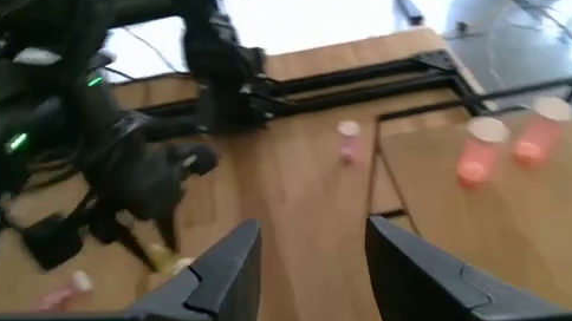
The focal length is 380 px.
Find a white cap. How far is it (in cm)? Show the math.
Pixel: (486, 129)
Edges: (468, 129), (507, 129)
Size in pixels = 507 − 468 = 39 px
Physical size ≈ 2.9 cm
Depth = focal length × physical size ÷ size in pixels = 380 × 2.9 ÷ 39 = 28.3 cm
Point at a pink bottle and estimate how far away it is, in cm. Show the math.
Pixel: (552, 109)
Edges: (521, 164), (559, 98)
Size in pixels = √((559 − 521)² + (164 − 98)²) = 76 px
Physical size ≈ 6.2 cm
Depth = focal length × physical size ÷ size in pixels = 380 × 6.2 ÷ 76 = 31.0 cm
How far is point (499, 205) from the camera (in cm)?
31.1
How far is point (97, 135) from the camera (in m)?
0.287
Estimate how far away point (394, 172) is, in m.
0.359
